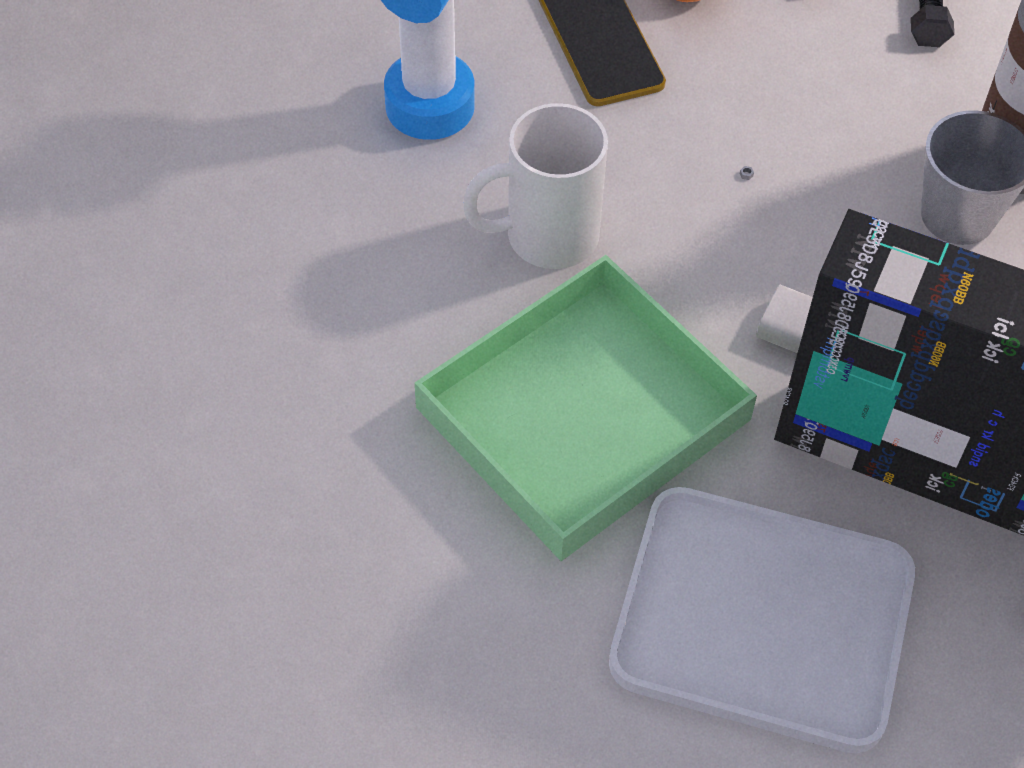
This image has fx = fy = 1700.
Operator: Identify whichever of the tray at x=765, y=619 and the cup at x=972, y=164 lies farther from the camera. Tell me briefly.
Robot: The cup lies farther out.
Operator: Please compute the straight-line distance between the spot at pixel x=639, y=329 and the tray at x=765, y=619. Tell me briefly.
Robot: 0.25 meters or so.
Operator: What depth would a depth sensor at the camera report for the spot at pixel x=805, y=762? Tell me briefly.
Robot: Its depth is about 1.08 meters.
Operator: Does the spot at pixel x=651, y=81 appear deeper in the image than the spot at pixel x=887, y=481? (Y/N)
Robot: Y.
Operator: Estimate depth: the mug at x=547, y=202. Tell me briefly.
Robot: Depth: 1.22 meters.
Operator: how far the mug at x=547, y=202 from the spot at pixel x=651, y=81
Tell me briefly.
Robot: Straight line: 0.22 meters.
Operator: What's the camera's distance to the spot at pixel x=639, y=329? Tell me briefly.
Robot: 1.26 meters or so.
Operator: Does the spot at pixel x=738, y=679 or the spot at pixel x=530, y=51 sit farther from the camera? Tell me briefly.
Robot: It would be the spot at pixel x=530, y=51.
